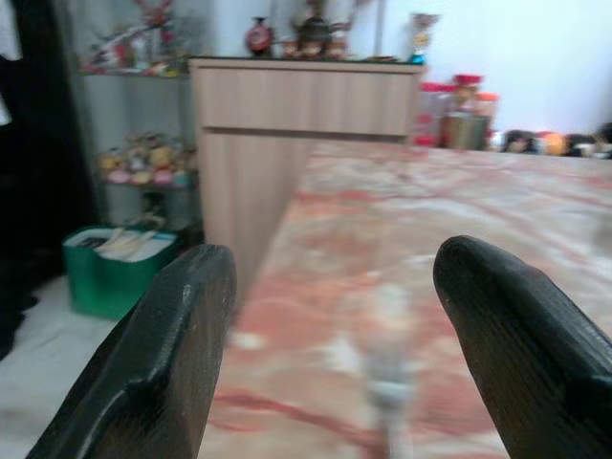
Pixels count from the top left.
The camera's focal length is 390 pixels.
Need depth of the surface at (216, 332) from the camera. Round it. Maybe 3 inches.
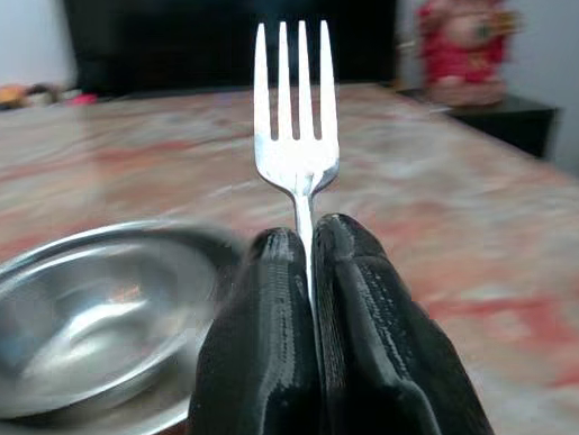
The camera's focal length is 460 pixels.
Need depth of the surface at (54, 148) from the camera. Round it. Maybe 26 inches.
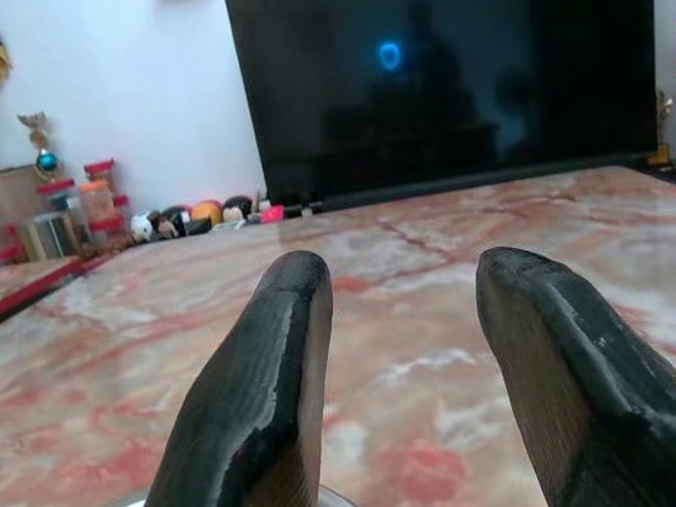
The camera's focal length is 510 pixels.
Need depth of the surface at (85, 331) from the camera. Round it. Maybe 23 inches.
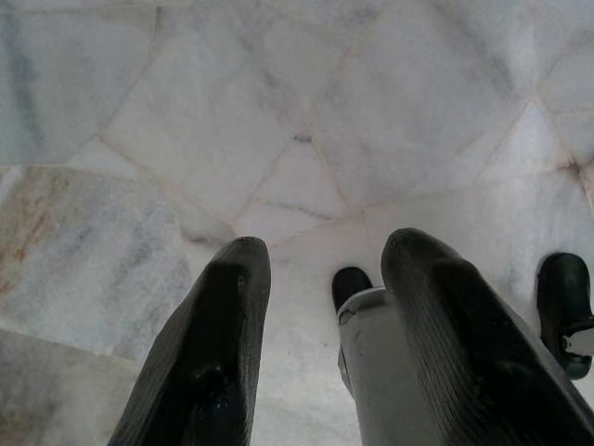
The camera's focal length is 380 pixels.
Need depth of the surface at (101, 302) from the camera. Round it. Maybe 28 inches.
